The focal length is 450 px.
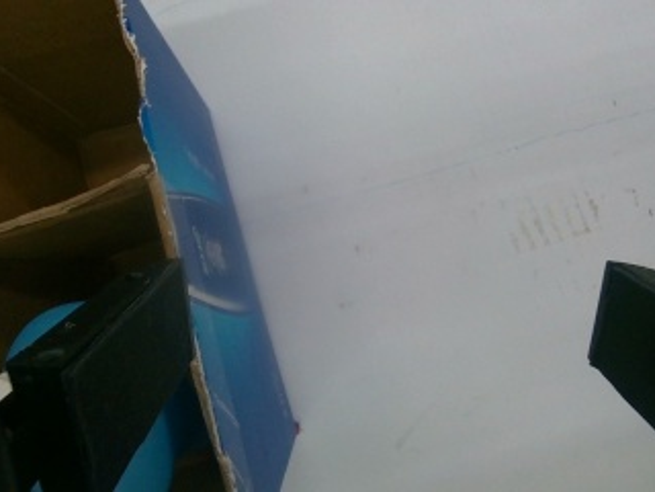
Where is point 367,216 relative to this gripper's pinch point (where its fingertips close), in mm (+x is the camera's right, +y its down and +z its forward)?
(14, -28, 198)

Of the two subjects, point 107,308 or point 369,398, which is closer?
point 107,308

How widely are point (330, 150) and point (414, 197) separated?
0.07m

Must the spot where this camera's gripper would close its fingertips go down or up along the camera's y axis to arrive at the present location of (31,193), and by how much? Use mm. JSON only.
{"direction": "up", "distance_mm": 35}

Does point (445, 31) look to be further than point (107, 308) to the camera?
Yes

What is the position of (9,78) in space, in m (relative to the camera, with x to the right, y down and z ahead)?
(-0.159, -0.083, 0.227)

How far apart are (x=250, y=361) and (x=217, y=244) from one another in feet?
0.20

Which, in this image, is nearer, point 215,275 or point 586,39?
point 215,275

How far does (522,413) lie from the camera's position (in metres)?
0.30

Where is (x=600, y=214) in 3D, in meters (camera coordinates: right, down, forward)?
(0.196, -0.023, 0.309)

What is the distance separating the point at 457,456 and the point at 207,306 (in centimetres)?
21.7

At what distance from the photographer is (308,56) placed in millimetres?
321

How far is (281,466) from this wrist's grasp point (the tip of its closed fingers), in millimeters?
159

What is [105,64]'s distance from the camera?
0.782 feet

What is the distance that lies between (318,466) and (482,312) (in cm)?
15.2

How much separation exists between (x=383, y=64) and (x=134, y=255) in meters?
0.22

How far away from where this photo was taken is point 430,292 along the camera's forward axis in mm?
306

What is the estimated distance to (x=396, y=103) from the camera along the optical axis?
0.32 metres

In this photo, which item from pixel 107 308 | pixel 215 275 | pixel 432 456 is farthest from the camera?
pixel 432 456

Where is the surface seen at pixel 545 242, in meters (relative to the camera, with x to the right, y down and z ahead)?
(0.155, -0.002, 0.308)

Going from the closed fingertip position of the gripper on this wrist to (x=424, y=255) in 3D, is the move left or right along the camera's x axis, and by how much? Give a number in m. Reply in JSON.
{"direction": "right", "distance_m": 0.054}

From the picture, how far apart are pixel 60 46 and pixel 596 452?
0.40m

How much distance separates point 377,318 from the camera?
0.30 meters

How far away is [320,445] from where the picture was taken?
11.74 inches

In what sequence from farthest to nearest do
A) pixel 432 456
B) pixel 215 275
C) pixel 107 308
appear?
pixel 432 456 → pixel 215 275 → pixel 107 308

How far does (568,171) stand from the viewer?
0.31 metres

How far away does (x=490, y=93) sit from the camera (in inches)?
12.49
